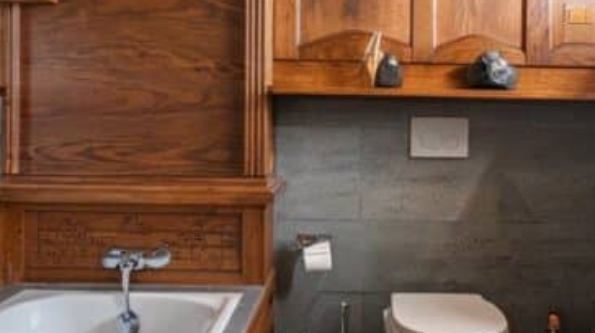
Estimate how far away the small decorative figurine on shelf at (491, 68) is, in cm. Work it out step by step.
Edge pixels: (466, 71), (516, 71)
Real size ≈ 19.1 cm
Size in pixels = 516 - 466 = 50 px
Focal length ≈ 580 px
Distance from the camera = focal length · real size / size in pixels = 580 · 19.1 / 50 = 221.6 cm
